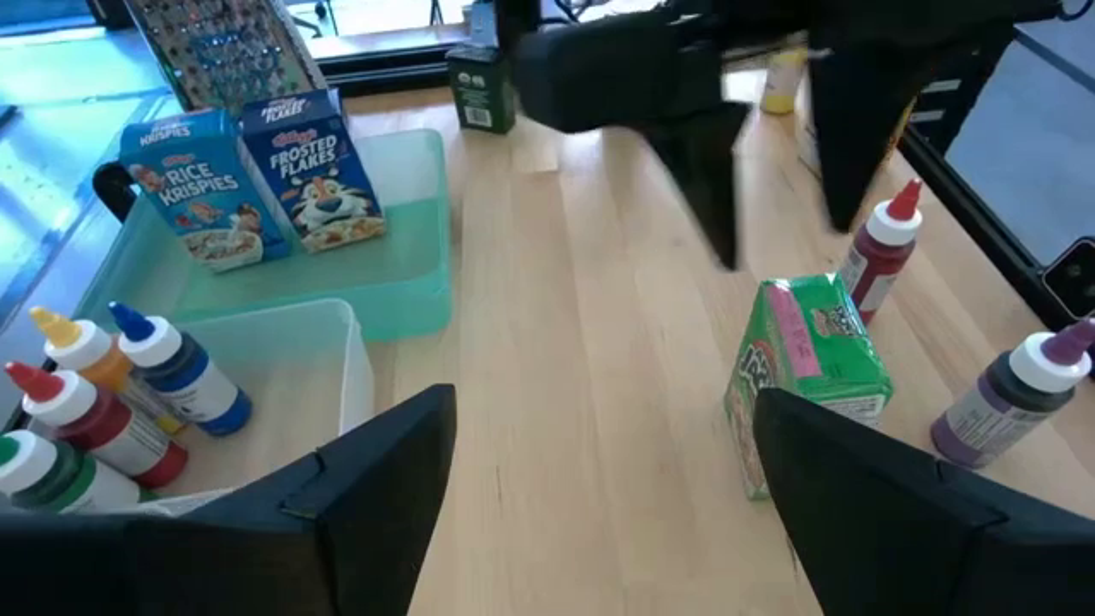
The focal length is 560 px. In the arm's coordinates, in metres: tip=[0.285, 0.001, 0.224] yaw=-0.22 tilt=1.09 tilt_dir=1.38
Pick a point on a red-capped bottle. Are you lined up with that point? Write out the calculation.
Red-capped bottle: at (883, 245)
Where the gripper would land, going straight down: below the image
Gap right in the image ≈ 0.187 m
Gap up in the image ≈ 0.202 m
Image right, in the arm's axes = (cos(yaw), sin(yaw)) = (cos(-0.22), sin(-0.22)) = (0.976, -0.218)
Image up, in the arm's axes = (-sin(yaw), cos(yaw)) = (0.218, 0.976)
Move = gap right * image right + gap up * image up = 0.187 * (0.976, -0.218) + 0.202 * (0.218, 0.976) = (0.227, 0.156) m
New position = tip + move = (0.285, 0.001) + (0.227, 0.156) = (0.512, 0.157) m
Distance to move = sqrt(0.227^2 + 0.156^2) = 0.275 m
Lined up (within 0.02 m)? 0.275 >= 0.02, so no
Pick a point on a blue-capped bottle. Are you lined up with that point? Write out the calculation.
Blue-capped bottle: at (173, 361)
Where the gripper would land, going straight down: below the image
Gap right in the image ≈ -0.240 m
Gap up in the image ≈ 0.135 m
Image right, in the arm's axes = (cos(yaw), sin(yaw)) = (cos(-0.22), sin(-0.22)) = (0.976, -0.218)
Image up, in the arm's axes = (-sin(yaw), cos(yaw)) = (0.218, 0.976)
Move = gap right * image right + gap up * image up = -0.240 * (0.976, -0.218) + 0.135 * (0.218, 0.976) = (-0.205, 0.184) m
New position = tip + move = (0.285, 0.001) + (-0.205, 0.184) = (0.080, 0.185) m
Distance to move = sqrt((-0.205)^2 + 0.184^2) = 0.275 m
Lined up (within 0.02 m)? 0.275 >= 0.02, so no
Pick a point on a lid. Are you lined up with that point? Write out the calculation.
Lid: at (28, 452)
Where the gripper would land, going straight down: below the image
Gap right in the image ≈ -0.280 m
Gap up in the image ≈ 0.074 m
Image right, in the arm's axes = (cos(yaw), sin(yaw)) = (cos(-0.22), sin(-0.22)) = (0.976, -0.218)
Image up, in the arm's axes = (-sin(yaw), cos(yaw)) = (0.218, 0.976)
Move = gap right * image right + gap up * image up = -0.280 * (0.976, -0.218) + 0.074 * (0.218, 0.976) = (-0.257, 0.133) m
New position = tip + move = (0.285, 0.001) + (-0.257, 0.133) = (0.028, 0.134) m
Distance to move = sqrt((-0.257)^2 + 0.133^2) = 0.289 m
Lined up (within 0.02 m)? 0.289 >= 0.02, so no
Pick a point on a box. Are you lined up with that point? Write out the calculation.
Box: at (295, 125)
Where the gripper would land, going straight down: below the image
Gap right in the image ≈ -0.206 m
Gap up in the image ≈ 0.317 m
Image right, in the arm's axes = (cos(yaw), sin(yaw)) = (cos(-0.22), sin(-0.22)) = (0.976, -0.218)
Image up, in the arm's axes = (-sin(yaw), cos(yaw)) = (0.218, 0.976)
Move = gap right * image right + gap up * image up = -0.206 * (0.976, -0.218) + 0.317 * (0.218, 0.976) = (-0.132, 0.354) m
New position = tip + move = (0.285, 0.001) + (-0.132, 0.354) = (0.153, 0.355) m
Distance to move = sqrt((-0.132)^2 + 0.354^2) = 0.378 m
Lined up (within 0.02 m)? 0.378 >= 0.02, so no
